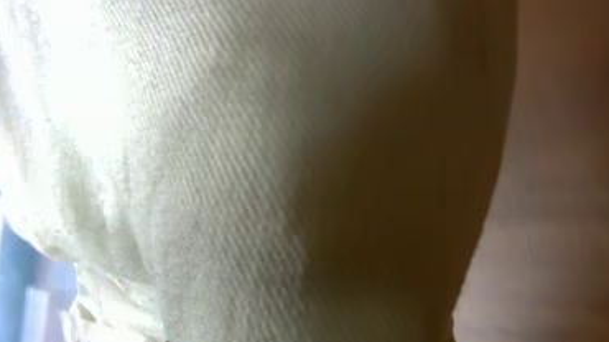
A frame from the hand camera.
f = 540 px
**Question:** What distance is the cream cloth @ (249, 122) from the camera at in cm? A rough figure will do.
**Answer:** 7 centimeters

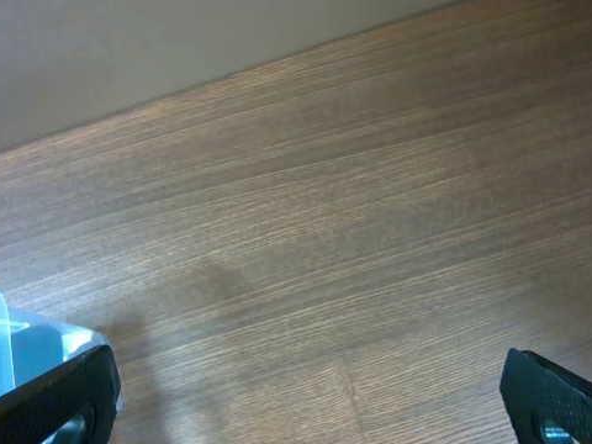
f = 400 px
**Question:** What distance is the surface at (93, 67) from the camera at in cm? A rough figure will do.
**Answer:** 35 centimeters

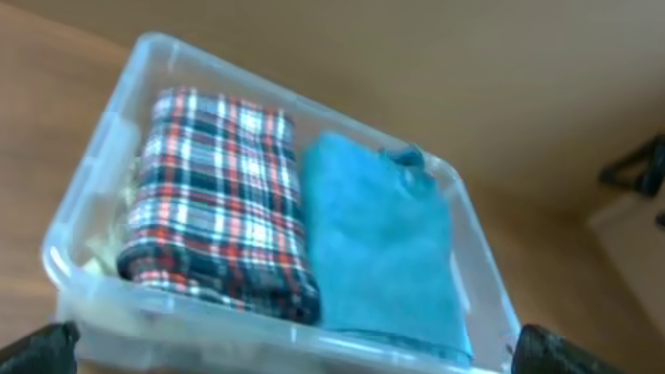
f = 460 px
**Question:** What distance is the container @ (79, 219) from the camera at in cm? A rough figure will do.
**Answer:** 26 centimeters

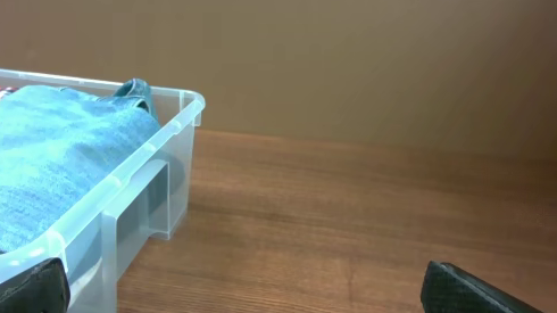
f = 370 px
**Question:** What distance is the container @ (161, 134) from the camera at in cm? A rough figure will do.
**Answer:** 31 centimeters

